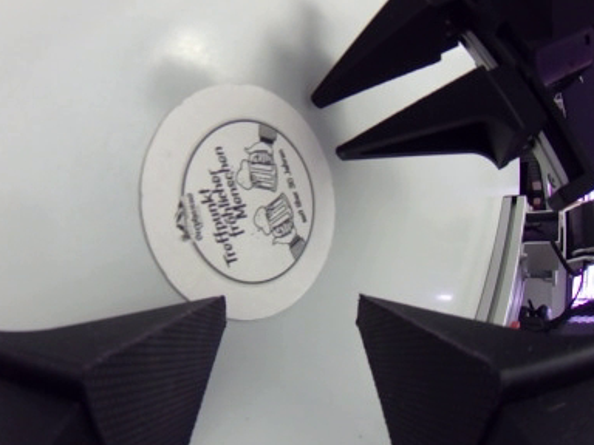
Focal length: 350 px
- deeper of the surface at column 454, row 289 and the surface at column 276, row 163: the surface at column 454, row 289
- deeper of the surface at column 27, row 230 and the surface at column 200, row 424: the surface at column 200, row 424
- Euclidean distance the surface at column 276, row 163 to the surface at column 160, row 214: 2.4 inches
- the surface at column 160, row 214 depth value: 4.7 inches
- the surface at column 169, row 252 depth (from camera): 4.8 inches
